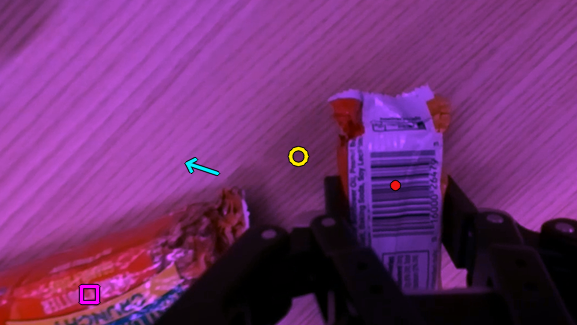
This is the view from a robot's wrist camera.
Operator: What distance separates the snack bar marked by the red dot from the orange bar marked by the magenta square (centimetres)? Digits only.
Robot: 11.8
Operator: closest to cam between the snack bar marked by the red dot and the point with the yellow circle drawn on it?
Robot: snack bar marked by the red dot
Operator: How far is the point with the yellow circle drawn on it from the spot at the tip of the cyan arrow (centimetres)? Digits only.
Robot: 4.7
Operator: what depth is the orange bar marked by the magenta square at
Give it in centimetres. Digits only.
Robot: 15.2
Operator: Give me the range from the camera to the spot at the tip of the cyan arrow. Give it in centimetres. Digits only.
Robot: 17.1
